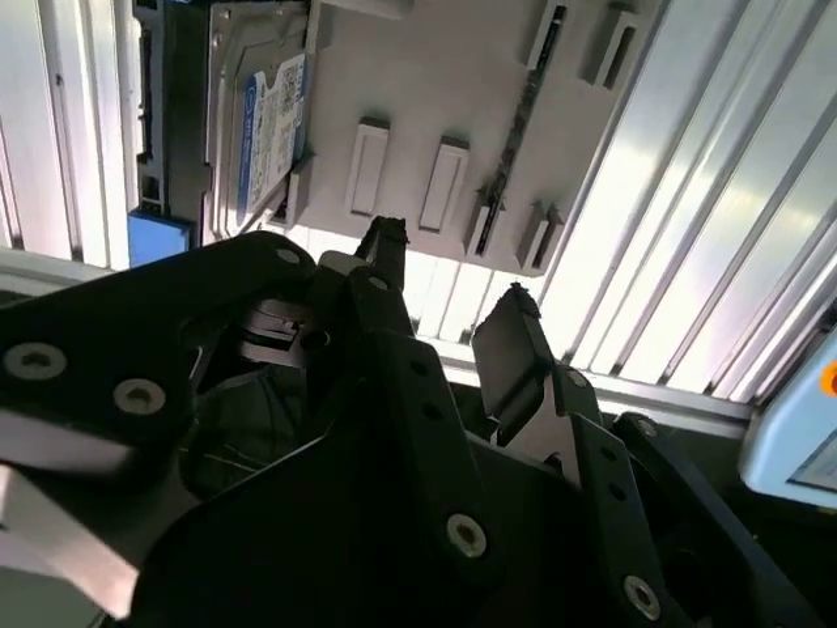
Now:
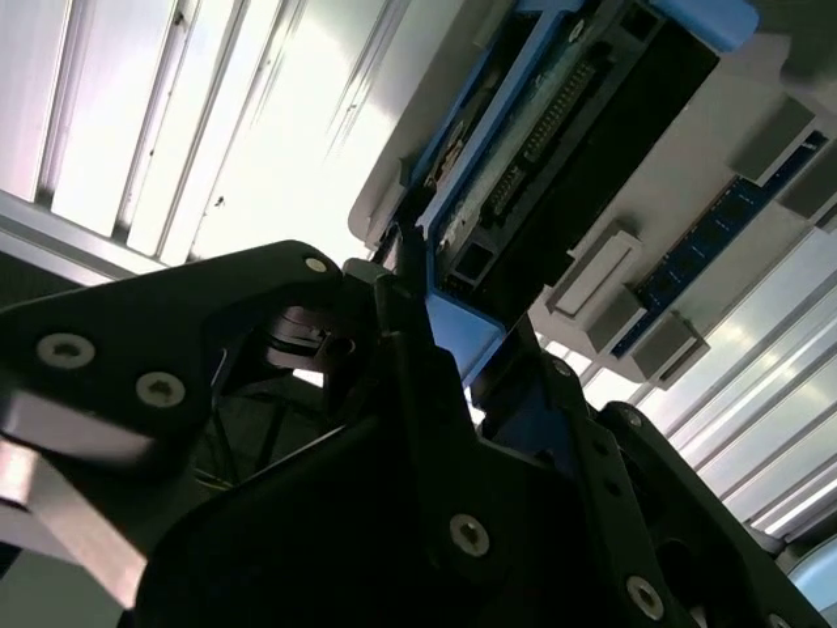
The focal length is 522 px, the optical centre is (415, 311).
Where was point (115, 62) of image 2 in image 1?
[25, 125]
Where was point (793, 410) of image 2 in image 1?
[700, 270]
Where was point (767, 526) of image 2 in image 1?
[730, 391]
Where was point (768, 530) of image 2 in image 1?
[733, 396]
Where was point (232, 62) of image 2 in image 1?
[102, 100]
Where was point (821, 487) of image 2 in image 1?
[767, 341]
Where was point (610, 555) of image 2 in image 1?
on the gripper
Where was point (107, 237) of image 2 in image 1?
[70, 261]
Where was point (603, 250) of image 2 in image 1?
[437, 167]
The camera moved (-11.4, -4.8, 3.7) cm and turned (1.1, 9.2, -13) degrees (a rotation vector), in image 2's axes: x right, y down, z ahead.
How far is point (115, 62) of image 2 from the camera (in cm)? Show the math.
In image 1: (25, 125)
Lens distortion: small
With the camera's turn undone = (25, 125) rotated by (-1.1, -9.2, 13) degrees = (-58, 7)
Shift in x = -58 - 115 = -173 px
Pixels from centre = -58 - 415 = -473 px
Depth = (focal length * move right - pixels from centre * move ahead) / shift = (522 * (-11.4) - (-473) * 3.7) / (-173) = (-5950.8 - (-1750.1)) / (-173) = -4200.7 / (-173) = 24.3 cm
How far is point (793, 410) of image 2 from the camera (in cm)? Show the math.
In image 1: (700, 270)
Lens distortion: small
With the camera's turn undone = (700, 270) rotated by (-1.1, -9.2, 13) degrees = (600, 334)
Shift in x = 600 - 793 = -193 px
Pixels from centre = 600 - 415 = 185 px
Depth = (focal length * move right - pixels from centre * move ahead) / shift = (522 * (-11.4) - 185 * 3.7) / (-193) = (-5950.8 - 684.5) / (-193) = -6635.3 / (-193) = 34.4 cm
